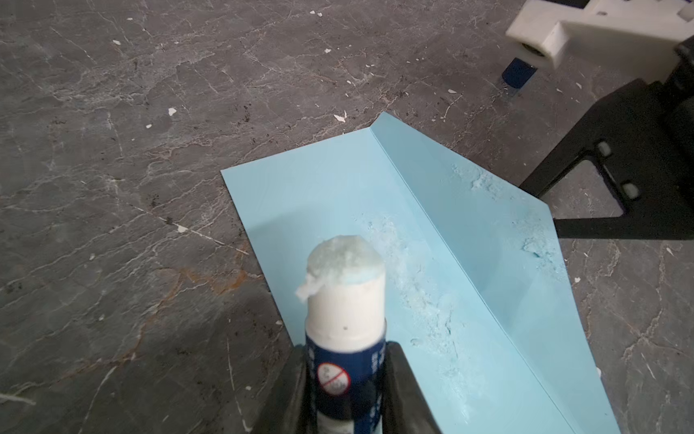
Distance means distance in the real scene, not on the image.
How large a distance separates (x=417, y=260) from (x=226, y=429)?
12.1cm

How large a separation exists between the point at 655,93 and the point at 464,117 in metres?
0.133

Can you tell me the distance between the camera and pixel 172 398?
0.113m

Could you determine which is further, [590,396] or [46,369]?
[590,396]

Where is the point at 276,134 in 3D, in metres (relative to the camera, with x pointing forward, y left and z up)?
(0.184, 0.048, 0.053)

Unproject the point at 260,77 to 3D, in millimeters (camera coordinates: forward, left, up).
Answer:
(203, 65, 99)

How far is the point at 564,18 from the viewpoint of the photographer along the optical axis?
141 mm

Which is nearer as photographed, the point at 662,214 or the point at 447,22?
the point at 662,214

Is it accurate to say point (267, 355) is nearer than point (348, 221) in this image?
Yes

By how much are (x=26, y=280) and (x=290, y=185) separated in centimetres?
12.2

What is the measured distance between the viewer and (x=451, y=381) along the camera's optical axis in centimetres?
14.1

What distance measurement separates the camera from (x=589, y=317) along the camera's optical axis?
0.183 metres

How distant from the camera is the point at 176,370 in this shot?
4.61 inches

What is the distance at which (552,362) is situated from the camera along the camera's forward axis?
0.154 m

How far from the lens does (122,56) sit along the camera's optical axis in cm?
18.0

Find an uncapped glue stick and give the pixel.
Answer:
[345, 315]

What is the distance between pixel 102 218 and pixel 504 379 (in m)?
0.222

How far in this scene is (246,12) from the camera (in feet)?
0.761
